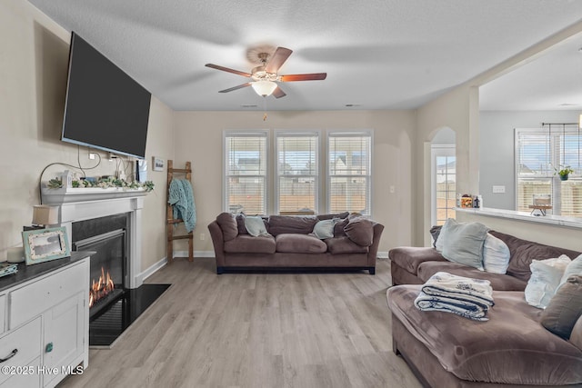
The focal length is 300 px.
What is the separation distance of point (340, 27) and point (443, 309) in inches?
93.9

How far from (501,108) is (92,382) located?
22.0 feet

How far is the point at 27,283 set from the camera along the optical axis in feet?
5.44

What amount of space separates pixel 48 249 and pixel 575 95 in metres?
6.89

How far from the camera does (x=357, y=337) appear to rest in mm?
2648

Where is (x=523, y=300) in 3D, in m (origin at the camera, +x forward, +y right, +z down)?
(2.18, 1.66, 0.76)

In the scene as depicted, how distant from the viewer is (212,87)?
4.30 meters

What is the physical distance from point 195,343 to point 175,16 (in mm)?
2724

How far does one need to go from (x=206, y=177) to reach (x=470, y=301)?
4.76 meters

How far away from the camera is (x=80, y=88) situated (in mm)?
2621

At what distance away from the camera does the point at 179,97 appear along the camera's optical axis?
480 centimetres

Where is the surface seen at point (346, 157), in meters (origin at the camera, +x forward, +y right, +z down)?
(5.68, 1.04, -0.68)

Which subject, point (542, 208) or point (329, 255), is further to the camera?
point (329, 255)

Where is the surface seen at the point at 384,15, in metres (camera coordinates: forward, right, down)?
(2.50, 0.77, -1.47)

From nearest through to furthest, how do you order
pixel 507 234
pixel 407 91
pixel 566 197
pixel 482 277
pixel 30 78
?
1. pixel 30 78
2. pixel 482 277
3. pixel 507 234
4. pixel 407 91
5. pixel 566 197

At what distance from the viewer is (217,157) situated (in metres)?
5.66

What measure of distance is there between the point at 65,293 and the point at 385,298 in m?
3.12

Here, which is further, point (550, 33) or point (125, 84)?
point (125, 84)

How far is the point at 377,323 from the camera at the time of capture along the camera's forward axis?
9.59 feet

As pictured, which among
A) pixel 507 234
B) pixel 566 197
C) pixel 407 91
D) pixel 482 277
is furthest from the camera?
pixel 566 197

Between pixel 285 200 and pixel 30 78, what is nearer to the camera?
pixel 30 78

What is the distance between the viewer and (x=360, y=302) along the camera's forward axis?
11.4 feet

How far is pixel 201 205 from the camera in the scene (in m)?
5.64
